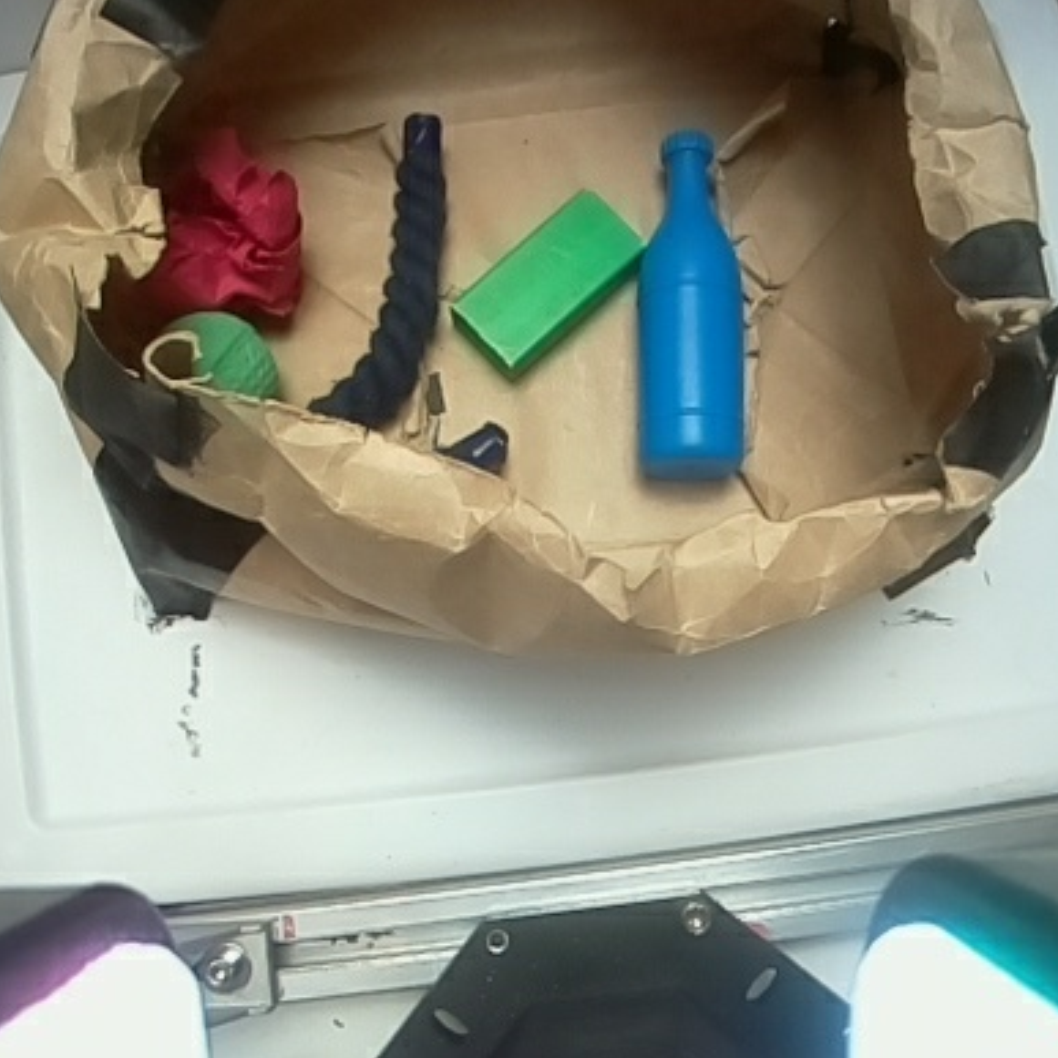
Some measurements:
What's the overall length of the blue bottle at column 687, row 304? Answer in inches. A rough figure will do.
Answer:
4 inches.
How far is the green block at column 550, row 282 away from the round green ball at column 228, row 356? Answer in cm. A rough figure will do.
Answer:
10 centimeters.
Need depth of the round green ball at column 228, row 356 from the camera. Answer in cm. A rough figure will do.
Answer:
26 centimeters.
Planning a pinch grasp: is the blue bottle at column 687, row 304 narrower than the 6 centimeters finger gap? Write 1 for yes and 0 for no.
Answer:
1
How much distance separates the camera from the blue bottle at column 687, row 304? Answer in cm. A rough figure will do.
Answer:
27 centimeters.
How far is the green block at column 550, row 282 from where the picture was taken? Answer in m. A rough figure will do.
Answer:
0.29 meters.
